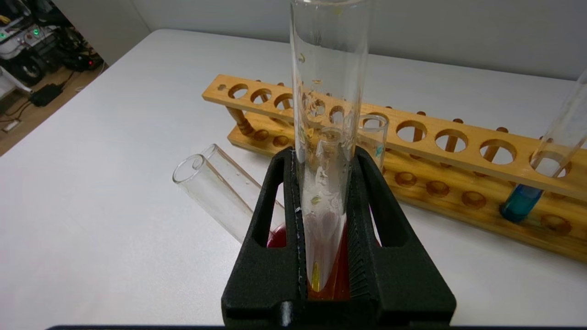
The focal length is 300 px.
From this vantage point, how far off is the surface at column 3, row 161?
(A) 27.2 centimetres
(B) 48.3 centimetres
(B) 48.3 centimetres

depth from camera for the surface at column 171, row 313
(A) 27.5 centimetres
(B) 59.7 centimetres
(A) 27.5 centimetres

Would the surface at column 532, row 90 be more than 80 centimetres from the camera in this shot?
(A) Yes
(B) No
(B) No

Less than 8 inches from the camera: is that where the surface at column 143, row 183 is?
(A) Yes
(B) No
(B) No

